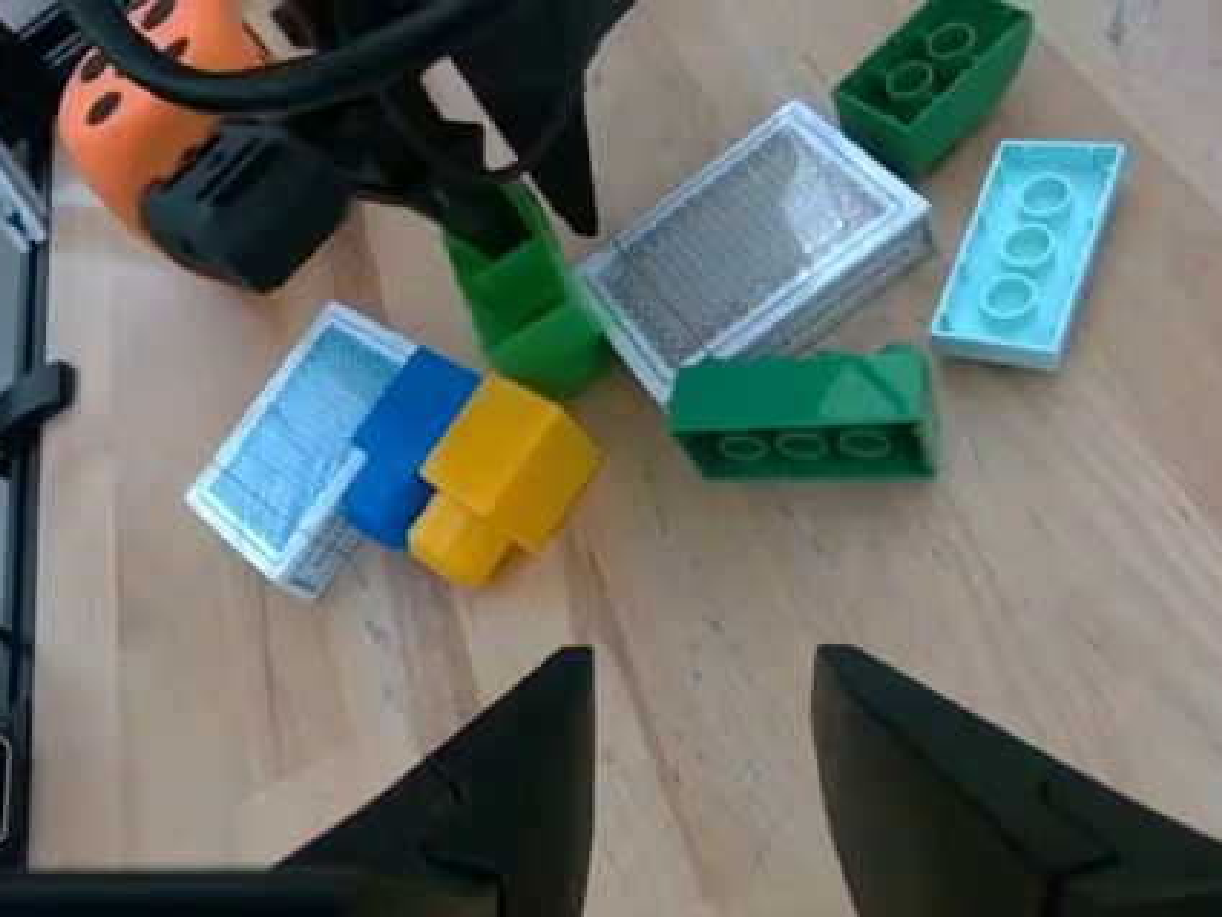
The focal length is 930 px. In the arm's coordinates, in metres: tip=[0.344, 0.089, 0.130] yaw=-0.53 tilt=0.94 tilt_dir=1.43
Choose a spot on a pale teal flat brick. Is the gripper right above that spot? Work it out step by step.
Pale teal flat brick: pixel (1033, 254)
Spot straight below the gripper: (917, 833)
Gap right in the picture: about 0.053 m
Gap up in the picture: about 0.140 m
Picture right, in the arm's axes = (cos(yaw), sin(yaw)) = (cos(-0.53), sin(-0.53)) = (0.863, -0.506)
Picture up, in the arm's axes = (-sin(yaw), cos(yaw)) = (0.506, 0.863)
Move = gap right * picture right + gap up * picture up = 0.053 * (0.863, -0.506) + 0.140 * (0.506, 0.863) = (0.117, 0.094) m
New position = tip + move = (0.344, 0.089) + (0.117, 0.094) = (0.461, 0.183) m
Distance to move = sqrt(0.117^2 + 0.094^2) = 0.150 m
Lined up (within 0.02 m)? 0.150 >= 0.02, so no
